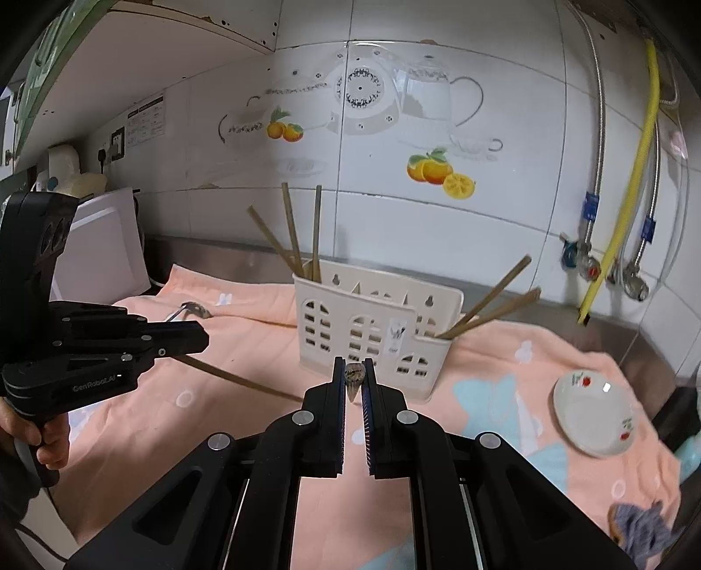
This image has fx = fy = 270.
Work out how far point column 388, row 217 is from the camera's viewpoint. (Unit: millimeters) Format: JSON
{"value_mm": 379}

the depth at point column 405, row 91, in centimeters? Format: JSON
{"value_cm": 28.3}

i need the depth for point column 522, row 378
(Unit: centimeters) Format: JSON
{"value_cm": 35.8}

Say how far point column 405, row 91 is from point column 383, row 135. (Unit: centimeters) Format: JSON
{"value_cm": 7.5}

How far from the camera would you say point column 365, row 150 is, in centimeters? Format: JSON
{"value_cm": 34.0}

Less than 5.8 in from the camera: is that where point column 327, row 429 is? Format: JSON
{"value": true}

